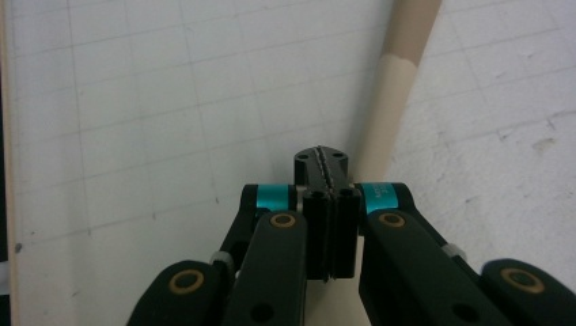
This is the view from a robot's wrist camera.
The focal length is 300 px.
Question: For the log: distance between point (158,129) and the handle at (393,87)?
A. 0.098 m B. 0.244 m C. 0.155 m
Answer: A

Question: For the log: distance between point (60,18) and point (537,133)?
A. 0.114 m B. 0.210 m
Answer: B

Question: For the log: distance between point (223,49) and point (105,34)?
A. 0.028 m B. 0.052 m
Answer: B

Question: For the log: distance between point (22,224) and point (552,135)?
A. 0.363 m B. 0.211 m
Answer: B

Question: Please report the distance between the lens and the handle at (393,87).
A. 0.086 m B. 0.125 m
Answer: B

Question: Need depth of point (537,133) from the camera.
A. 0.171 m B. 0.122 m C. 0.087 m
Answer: B

